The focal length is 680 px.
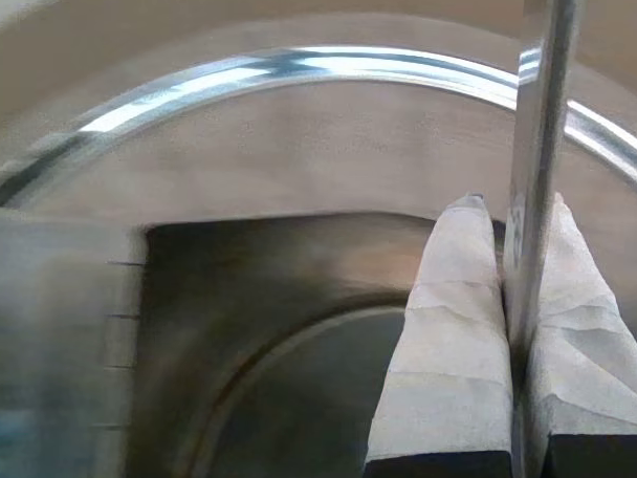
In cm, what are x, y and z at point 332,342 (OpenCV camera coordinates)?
(0.4, 2.4, 16.0)

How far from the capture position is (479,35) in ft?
0.574

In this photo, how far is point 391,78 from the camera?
17.7 centimetres

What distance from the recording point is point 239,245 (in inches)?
6.74

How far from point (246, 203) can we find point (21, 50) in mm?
79

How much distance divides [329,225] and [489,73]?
2.26 inches

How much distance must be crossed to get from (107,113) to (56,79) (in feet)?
0.063

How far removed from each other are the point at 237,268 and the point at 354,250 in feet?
0.094

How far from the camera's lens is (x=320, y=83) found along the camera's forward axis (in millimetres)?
181

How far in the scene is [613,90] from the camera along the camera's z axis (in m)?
0.162

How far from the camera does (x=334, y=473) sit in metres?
0.151

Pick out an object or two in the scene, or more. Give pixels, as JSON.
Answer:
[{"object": "rod", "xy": [549, 26]}]

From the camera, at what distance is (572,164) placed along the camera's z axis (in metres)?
0.161

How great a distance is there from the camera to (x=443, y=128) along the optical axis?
0.172m

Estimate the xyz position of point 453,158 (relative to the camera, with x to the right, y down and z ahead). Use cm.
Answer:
(3.4, -2.0, 16.9)
